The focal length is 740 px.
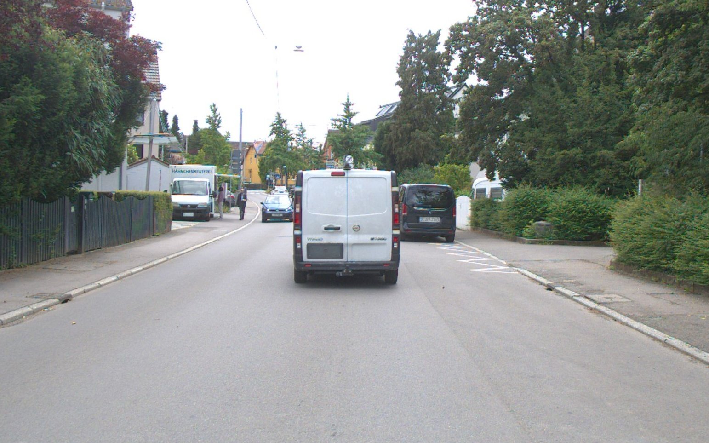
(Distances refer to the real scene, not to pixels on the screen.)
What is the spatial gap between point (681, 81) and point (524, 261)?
5.51 metres

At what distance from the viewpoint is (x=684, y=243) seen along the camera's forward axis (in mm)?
12650

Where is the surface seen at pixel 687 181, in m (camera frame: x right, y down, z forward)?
(6.58, -0.75, 14.37)

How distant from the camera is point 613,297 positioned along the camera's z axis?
1154 centimetres

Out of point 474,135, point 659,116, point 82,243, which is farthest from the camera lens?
point 474,135

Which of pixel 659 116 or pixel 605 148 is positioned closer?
pixel 659 116

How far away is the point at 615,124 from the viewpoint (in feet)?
82.9

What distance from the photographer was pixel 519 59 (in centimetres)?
2863

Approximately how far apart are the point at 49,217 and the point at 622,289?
1160 centimetres

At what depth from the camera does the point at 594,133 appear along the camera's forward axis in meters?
25.8

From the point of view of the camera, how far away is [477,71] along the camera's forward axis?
90.6ft

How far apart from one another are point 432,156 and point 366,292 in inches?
1864

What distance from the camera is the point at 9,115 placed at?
12.2 metres

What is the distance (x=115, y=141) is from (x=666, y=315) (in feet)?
42.4

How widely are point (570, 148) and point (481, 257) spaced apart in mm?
9498

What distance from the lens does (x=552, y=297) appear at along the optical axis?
12.3 metres

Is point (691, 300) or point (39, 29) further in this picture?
point (39, 29)

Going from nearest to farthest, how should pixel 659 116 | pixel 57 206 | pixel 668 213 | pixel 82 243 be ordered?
1. pixel 668 213
2. pixel 659 116
3. pixel 57 206
4. pixel 82 243

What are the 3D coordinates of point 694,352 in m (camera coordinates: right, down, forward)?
(3.60, 1.32, 7.75)

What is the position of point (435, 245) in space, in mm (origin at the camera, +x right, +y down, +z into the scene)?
(2499, 699, 22720)

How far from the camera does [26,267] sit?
14580 mm

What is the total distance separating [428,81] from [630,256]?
47.1 metres

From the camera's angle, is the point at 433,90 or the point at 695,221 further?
the point at 433,90
